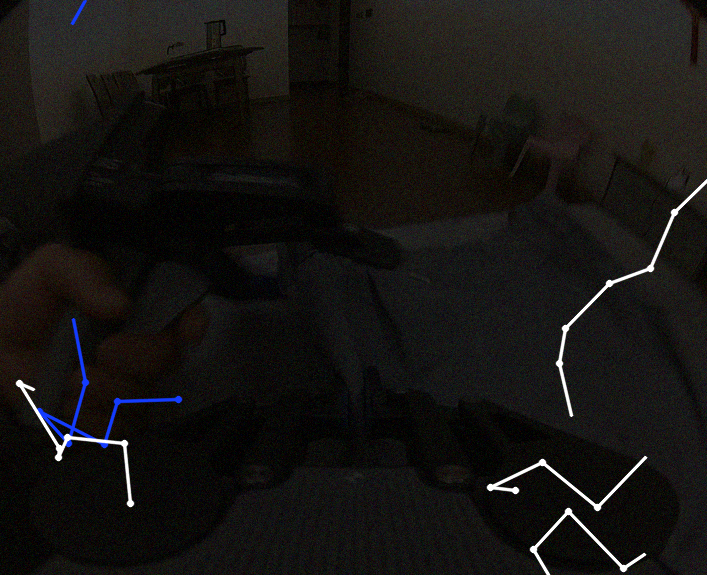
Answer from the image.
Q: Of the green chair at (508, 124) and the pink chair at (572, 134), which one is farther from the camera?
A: Farther: the green chair
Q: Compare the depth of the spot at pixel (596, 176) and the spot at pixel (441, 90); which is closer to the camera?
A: It's the spot at pixel (596, 176).
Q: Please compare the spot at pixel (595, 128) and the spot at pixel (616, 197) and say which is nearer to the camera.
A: The spot at pixel (616, 197) is closest.
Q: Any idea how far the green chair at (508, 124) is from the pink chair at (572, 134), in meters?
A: Looks like 0.46 m.
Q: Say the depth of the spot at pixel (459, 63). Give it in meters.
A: It's roughly 2.26 m from the lens.
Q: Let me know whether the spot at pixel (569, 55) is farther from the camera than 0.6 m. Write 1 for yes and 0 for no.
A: 1
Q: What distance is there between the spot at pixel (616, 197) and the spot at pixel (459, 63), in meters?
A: It comes to 1.95 m.
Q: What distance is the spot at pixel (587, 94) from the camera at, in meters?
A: 1.35 m.
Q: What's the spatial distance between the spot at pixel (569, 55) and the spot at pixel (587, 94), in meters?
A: 0.30 m
